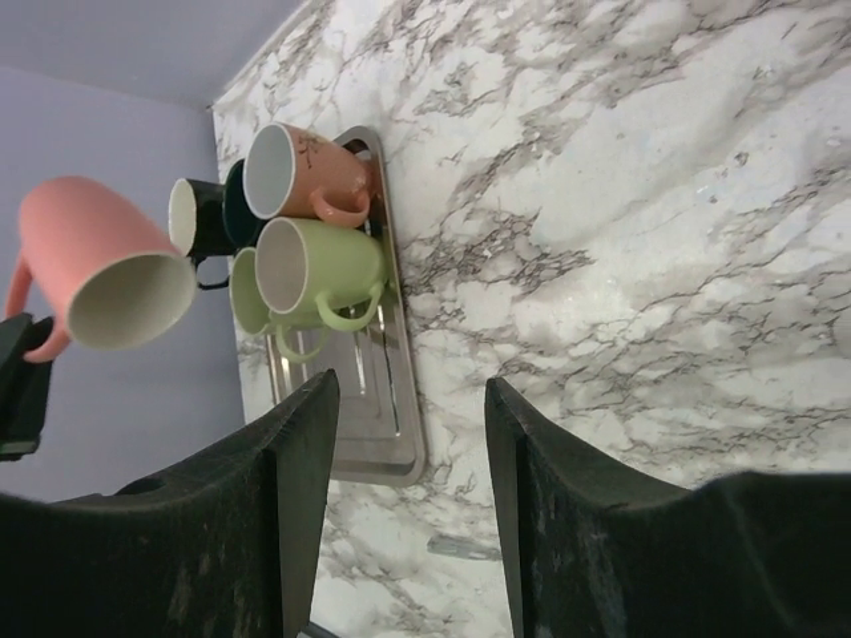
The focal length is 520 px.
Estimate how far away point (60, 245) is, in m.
0.310
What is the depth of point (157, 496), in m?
0.070
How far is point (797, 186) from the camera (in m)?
0.271
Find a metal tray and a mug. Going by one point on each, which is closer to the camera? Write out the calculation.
Metal tray: at (379, 448), depth ≈ 52.9 cm
Mug: at (116, 282), depth ≈ 33.0 cm
Depths: 33.0 < 52.9
Closer: mug
